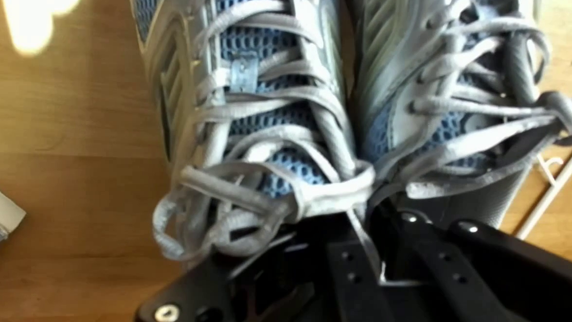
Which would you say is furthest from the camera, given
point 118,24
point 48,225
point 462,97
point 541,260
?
point 48,225

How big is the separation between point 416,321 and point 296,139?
0.062 metres

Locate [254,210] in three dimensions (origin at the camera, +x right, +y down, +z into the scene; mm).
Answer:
(-10, 15, 110)

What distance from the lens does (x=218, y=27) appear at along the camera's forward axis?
0.124 metres

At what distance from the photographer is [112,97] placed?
8.87 inches

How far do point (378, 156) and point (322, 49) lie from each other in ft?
0.145

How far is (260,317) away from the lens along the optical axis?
0.359 feet

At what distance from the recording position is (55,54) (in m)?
0.211

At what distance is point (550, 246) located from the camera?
341 millimetres

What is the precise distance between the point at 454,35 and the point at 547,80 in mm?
200

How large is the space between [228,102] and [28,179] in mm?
195

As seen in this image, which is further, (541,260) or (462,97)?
(462,97)

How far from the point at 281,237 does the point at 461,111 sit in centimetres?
7.5

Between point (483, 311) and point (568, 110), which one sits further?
point (568, 110)

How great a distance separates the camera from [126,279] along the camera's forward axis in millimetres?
285

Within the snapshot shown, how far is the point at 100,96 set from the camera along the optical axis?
224 mm

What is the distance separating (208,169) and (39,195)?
19.5cm

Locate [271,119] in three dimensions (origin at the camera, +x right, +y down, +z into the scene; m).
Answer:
(-0.005, -0.014, 0.121)

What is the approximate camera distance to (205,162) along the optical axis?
0.117m

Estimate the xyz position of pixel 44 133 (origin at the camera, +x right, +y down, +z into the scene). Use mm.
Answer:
(-155, -18, 228)

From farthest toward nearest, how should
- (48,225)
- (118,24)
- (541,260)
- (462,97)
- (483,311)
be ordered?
1. (48,225)
2. (118,24)
3. (462,97)
4. (541,260)
5. (483,311)

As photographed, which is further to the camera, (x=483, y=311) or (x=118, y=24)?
(x=118, y=24)

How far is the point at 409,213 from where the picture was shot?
13.0 cm
